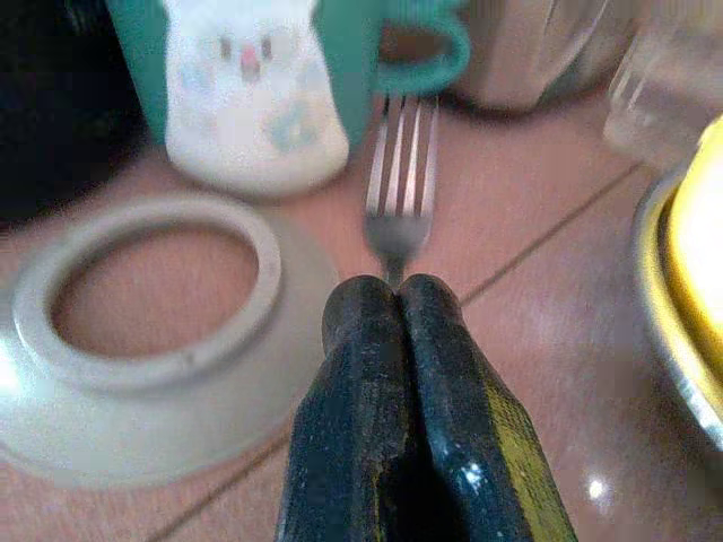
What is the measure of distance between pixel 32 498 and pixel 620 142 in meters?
0.24

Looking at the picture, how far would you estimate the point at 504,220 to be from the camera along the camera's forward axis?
170mm

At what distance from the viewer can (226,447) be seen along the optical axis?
10.7cm

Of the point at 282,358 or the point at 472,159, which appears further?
the point at 472,159

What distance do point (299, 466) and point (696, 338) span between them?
0.10 metres

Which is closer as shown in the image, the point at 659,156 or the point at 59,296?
the point at 59,296

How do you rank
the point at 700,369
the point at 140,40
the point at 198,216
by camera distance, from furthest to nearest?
the point at 198,216 → the point at 140,40 → the point at 700,369

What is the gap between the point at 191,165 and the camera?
0.469 feet

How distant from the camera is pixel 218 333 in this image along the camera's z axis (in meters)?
0.12

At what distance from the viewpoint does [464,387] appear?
0.06 meters

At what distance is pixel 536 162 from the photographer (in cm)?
19.6

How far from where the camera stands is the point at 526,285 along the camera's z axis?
0.15m

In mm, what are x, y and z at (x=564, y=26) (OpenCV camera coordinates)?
(76, -93, 171)

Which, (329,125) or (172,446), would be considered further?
(329,125)

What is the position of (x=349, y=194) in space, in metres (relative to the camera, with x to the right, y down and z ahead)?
(-0.006, -0.029, 0.171)

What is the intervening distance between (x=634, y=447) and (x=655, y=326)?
0.03 m

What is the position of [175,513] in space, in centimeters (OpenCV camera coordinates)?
(-4.2, 5.3, 9.9)

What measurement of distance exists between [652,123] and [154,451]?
0.23m

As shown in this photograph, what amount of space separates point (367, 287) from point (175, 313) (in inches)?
2.58

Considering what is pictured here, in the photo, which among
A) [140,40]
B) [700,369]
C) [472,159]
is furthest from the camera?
[472,159]

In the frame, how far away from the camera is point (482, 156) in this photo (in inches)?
7.69

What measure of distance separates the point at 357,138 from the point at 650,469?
0.405 feet

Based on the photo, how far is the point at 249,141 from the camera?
0.430ft
